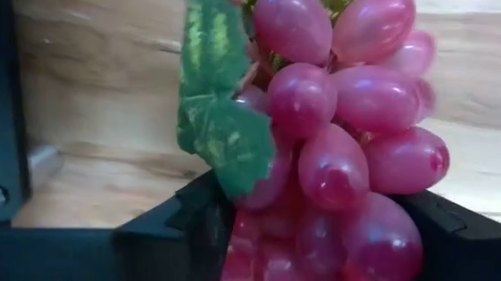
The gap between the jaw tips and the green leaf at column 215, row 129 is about 5.0 centimetres.
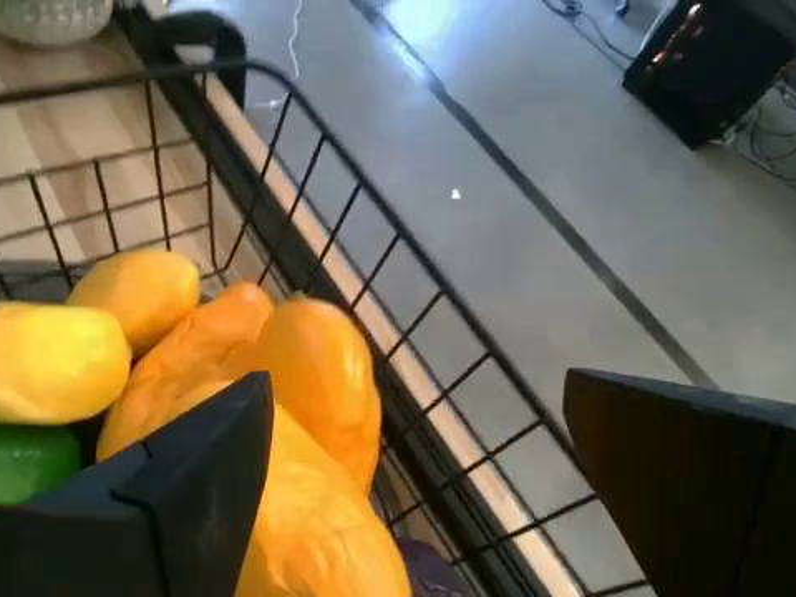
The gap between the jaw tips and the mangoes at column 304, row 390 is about 11.2 centimetres.
